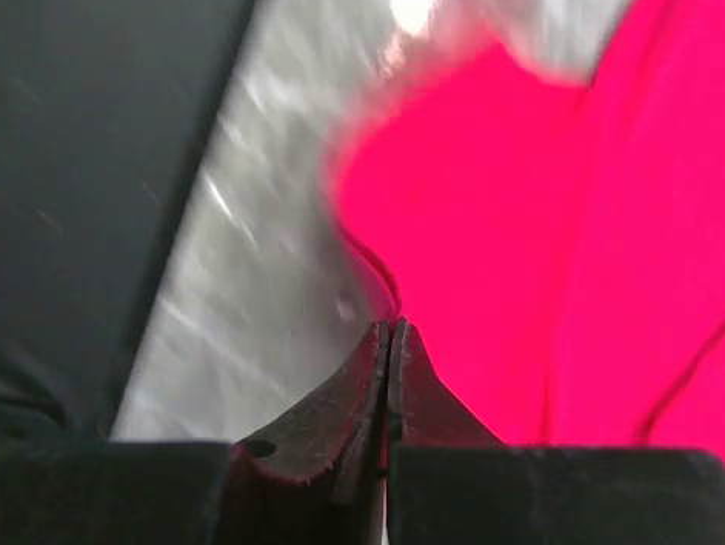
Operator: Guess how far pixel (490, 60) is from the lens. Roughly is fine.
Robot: 25 cm
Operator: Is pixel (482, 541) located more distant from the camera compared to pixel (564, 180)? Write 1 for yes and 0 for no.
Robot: 0
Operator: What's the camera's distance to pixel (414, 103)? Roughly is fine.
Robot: 25 cm
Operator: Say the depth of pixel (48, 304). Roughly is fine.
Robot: 24 cm
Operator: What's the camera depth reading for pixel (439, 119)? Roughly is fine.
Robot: 25 cm
